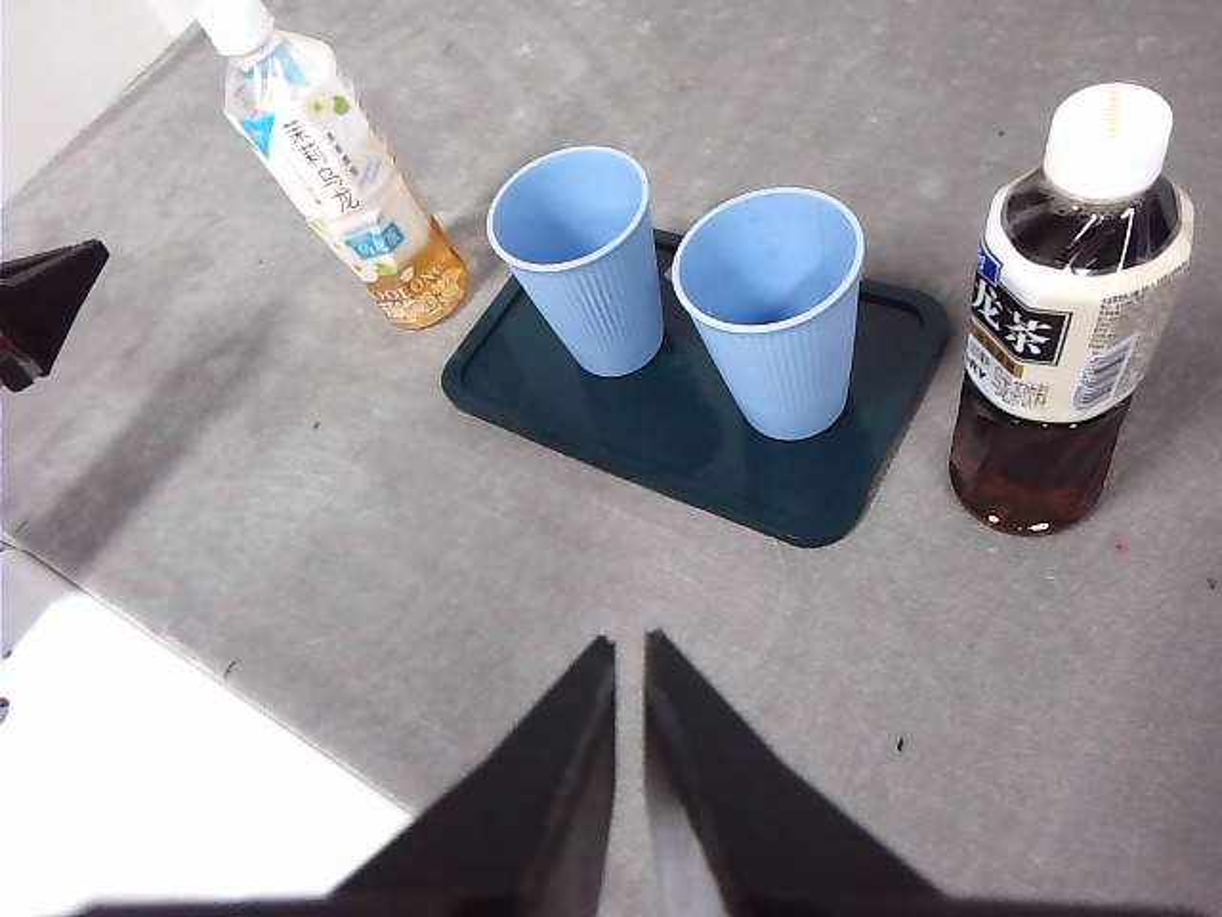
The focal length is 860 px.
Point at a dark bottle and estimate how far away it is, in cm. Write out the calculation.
Location: (1066, 314)
Opposite edges: (975, 273), (1160, 341)
Size in the image = √((1160 − 975)² + (341 − 273)²) = 197 px
True size ≈ 6.5 cm
Distance from the camera = focal length × true size / size in the image = 860 × 6.5 / 197 = 28.4 cm
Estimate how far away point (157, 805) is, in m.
0.435
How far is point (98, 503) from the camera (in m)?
0.553
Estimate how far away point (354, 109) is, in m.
0.448
